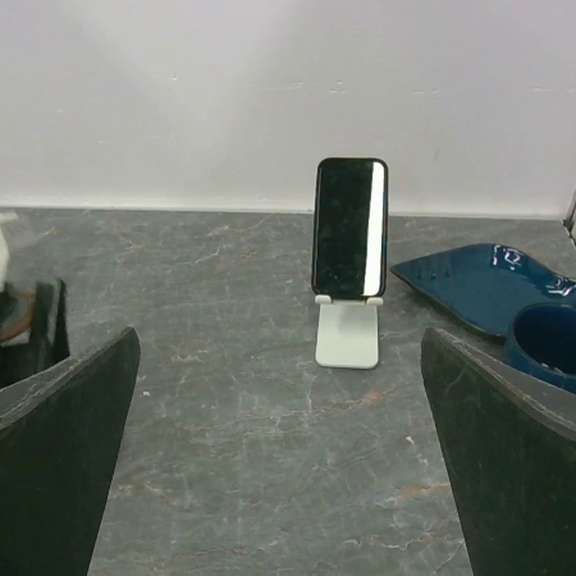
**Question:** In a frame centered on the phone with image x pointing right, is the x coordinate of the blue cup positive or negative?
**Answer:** positive

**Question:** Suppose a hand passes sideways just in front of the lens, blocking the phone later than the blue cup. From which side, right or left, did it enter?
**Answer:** right

